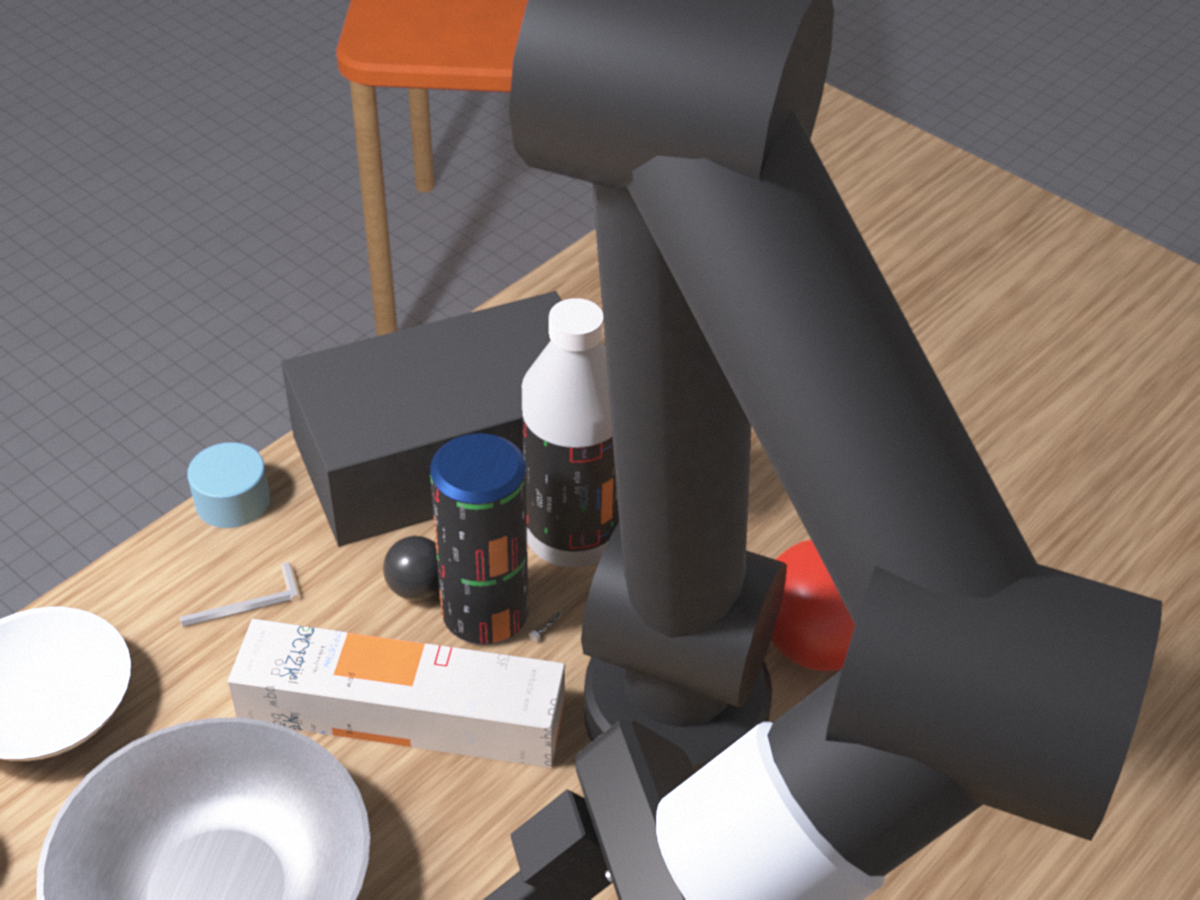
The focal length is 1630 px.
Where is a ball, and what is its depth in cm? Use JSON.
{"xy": [412, 568], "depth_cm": 97.7}
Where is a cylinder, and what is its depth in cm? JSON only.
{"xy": [229, 485], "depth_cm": 102.7}
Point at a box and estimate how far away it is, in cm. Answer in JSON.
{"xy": [408, 409], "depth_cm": 102.0}
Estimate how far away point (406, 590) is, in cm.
98.2
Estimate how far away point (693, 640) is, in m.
0.83
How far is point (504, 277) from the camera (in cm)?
226.7
